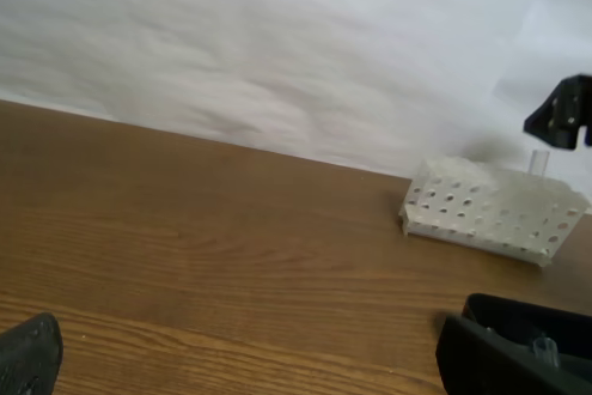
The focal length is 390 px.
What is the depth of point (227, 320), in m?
0.325
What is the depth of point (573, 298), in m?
0.431
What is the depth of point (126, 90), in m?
0.614
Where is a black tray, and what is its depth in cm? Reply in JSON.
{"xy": [589, 322], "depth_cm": 33.2}
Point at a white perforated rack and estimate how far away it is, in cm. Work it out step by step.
Pixel: (492, 207)
Endpoints: (485, 249), (504, 168)
Apparent size = √((504 − 485)² + (249 − 168)²) = 83 px
Real size ≈ 10.0 cm
Depth = focal length × real size / apparent size = 390 × 10.0 / 83 = 47.0 cm
